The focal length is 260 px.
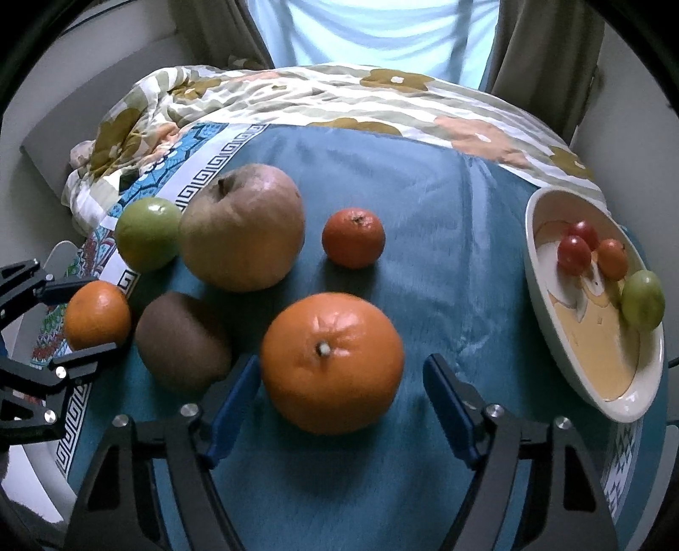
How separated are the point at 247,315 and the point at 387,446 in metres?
0.10

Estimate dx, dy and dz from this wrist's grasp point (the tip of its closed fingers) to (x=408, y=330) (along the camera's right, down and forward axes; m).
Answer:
(0.036, -0.014, 0.009)

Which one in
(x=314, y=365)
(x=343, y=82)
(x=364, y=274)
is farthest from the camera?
(x=343, y=82)

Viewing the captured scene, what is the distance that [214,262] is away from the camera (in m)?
0.11

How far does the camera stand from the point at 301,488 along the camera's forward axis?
0.10 metres

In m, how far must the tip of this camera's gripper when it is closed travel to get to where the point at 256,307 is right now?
0.06

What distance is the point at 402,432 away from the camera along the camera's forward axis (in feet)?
0.37

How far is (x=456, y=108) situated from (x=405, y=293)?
85.8 cm

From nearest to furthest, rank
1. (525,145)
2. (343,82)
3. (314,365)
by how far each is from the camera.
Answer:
(314,365), (525,145), (343,82)

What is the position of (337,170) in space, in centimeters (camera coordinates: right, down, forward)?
(-0.3, -10.2, 20.6)

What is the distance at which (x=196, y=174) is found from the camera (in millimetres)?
216

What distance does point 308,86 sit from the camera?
73.1 cm

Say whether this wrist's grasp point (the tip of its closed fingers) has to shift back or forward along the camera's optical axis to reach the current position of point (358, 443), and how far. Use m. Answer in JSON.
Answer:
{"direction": "back", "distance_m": 0.018}

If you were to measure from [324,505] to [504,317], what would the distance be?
148 mm

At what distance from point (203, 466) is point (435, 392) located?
9.0 centimetres

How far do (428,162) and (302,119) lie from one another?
0.58 metres

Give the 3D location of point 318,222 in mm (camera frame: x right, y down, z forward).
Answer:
(-15, -47, 177)

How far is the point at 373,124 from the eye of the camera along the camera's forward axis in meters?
0.56

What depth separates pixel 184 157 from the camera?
9.29 inches

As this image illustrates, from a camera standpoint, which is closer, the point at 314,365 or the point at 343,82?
the point at 314,365

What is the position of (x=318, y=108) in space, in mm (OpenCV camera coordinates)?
(-66, -550, 652)

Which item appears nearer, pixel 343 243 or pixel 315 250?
pixel 343 243

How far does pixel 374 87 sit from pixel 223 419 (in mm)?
1021

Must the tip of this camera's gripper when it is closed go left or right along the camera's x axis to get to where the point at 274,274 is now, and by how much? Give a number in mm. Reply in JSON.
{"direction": "left", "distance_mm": 34}

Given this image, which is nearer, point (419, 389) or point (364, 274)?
point (419, 389)

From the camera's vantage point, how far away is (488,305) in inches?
5.62

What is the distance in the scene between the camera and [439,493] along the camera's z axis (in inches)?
3.73
